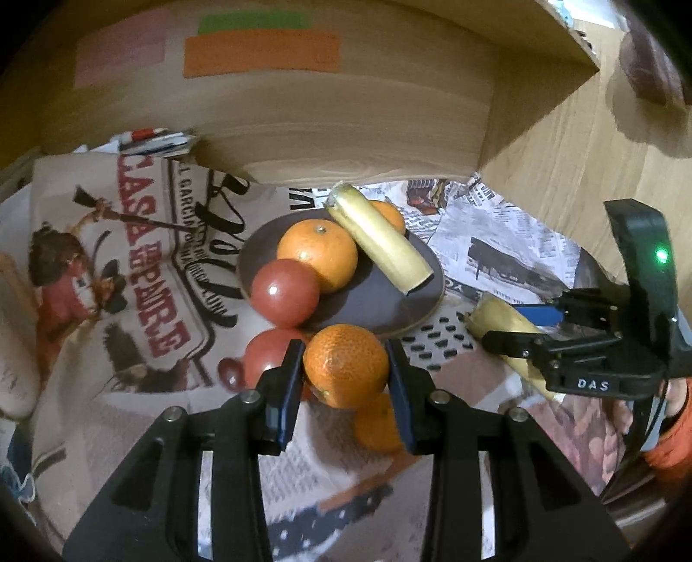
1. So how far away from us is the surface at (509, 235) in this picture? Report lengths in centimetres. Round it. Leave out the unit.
38
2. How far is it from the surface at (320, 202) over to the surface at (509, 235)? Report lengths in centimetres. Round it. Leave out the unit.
32
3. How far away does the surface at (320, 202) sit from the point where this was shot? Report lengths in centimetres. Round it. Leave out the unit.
39
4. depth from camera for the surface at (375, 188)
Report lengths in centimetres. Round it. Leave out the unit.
42
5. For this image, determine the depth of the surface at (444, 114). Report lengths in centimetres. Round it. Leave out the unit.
38
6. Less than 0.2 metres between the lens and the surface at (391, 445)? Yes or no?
Yes.
